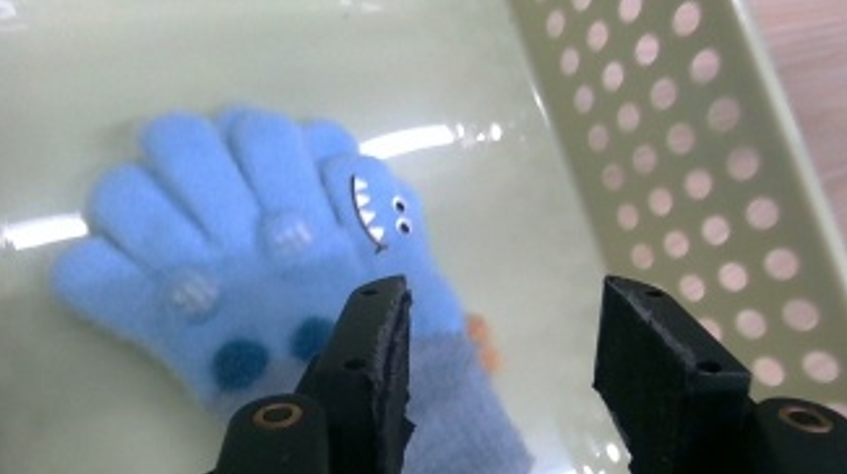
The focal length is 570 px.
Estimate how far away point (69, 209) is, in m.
0.15
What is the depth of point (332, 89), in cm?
19.0
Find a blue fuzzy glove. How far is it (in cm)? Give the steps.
Position in the image: (259, 220)
Edges: (223, 414), (421, 214)
Size in the image = √((421 - 223)² + (414 - 214)²) = 281 px
Actual size ≈ 8.0 cm
Distance from the camera = focal length × actual size / size in the image = 570 × 8.0 / 281 = 16.2 cm
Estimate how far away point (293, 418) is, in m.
0.07
